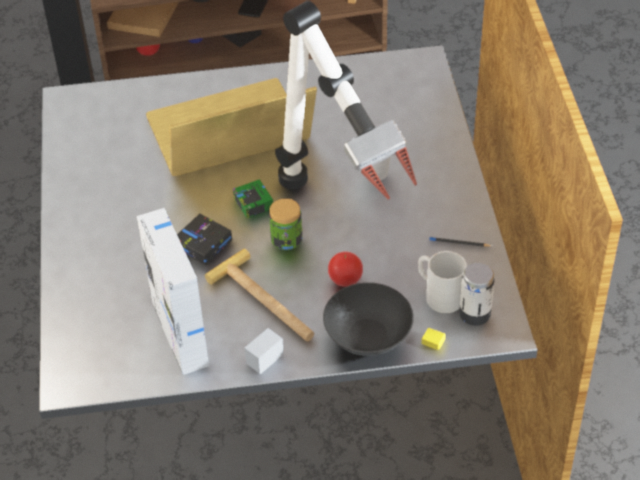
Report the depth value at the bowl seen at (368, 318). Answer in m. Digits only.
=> 2.87
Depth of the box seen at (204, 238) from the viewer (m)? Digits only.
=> 3.00
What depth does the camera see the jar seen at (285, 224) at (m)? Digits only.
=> 2.96
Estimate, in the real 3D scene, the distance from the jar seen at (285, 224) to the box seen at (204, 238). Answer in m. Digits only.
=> 0.19
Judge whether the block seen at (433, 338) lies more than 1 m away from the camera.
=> Yes.
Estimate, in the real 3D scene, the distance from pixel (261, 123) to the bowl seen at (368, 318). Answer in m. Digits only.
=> 0.55
